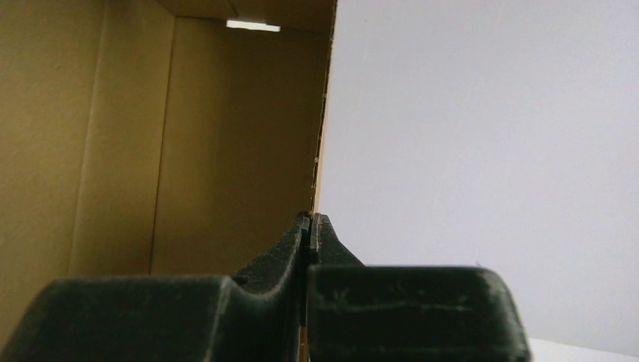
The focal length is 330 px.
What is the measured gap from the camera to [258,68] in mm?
175

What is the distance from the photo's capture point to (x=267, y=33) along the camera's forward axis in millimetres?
174

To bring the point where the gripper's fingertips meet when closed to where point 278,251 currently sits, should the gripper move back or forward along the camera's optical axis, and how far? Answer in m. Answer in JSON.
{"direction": "back", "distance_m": 0.051}

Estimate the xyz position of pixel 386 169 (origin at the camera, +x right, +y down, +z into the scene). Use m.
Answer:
(0.116, -0.019, 0.624)

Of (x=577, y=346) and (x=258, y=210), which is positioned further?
(x=577, y=346)

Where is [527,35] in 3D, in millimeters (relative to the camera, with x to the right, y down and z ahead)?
(315, -223, 503)

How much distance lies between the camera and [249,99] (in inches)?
6.92

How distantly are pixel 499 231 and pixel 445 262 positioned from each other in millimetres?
127

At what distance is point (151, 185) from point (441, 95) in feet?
1.640

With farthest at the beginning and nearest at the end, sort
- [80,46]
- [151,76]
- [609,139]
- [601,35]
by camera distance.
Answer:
[609,139] > [601,35] > [151,76] > [80,46]

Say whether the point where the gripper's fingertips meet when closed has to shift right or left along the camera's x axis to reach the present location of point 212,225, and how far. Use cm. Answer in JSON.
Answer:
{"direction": "left", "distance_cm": 5.7}

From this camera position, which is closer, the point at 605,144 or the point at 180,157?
the point at 180,157

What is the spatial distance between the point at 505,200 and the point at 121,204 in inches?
24.98

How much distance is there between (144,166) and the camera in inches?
6.80

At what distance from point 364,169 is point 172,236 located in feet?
1.562

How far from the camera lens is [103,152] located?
0.494 feet

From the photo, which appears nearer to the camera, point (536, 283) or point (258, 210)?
point (258, 210)

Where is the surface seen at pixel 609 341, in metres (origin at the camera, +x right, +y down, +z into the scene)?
(0.625, 0.355, 0.712)

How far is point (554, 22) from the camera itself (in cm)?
49.1

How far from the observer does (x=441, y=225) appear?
658 millimetres

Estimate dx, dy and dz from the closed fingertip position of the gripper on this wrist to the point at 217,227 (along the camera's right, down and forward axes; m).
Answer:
(-0.054, 0.008, 0.031)

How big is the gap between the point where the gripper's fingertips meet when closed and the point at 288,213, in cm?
2.6

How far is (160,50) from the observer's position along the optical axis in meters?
0.172

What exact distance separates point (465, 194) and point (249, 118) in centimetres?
54.8

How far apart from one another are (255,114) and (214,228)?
0.067m

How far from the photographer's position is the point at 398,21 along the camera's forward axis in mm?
517

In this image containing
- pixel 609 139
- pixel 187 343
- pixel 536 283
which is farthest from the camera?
pixel 536 283
